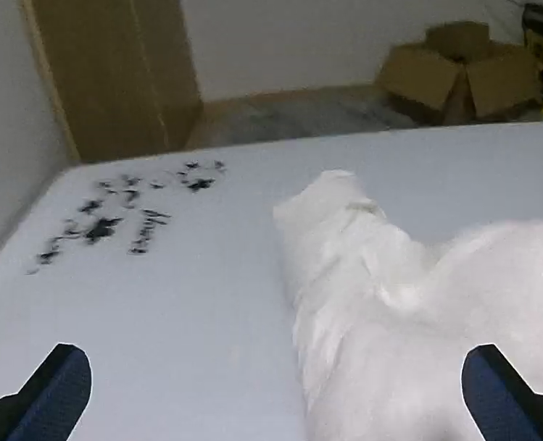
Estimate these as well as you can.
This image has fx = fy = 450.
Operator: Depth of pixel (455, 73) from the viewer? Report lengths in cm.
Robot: The depth is 118.5 centimeters.
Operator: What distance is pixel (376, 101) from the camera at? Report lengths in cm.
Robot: That's 166.9 centimeters.
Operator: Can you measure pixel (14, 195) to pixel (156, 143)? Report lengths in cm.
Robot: 73.4 centimeters or so.
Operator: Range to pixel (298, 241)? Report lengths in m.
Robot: Around 0.355 meters.
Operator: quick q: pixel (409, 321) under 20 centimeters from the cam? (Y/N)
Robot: N.
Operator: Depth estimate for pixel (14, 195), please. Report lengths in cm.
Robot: Maybe 62.9 centimeters.
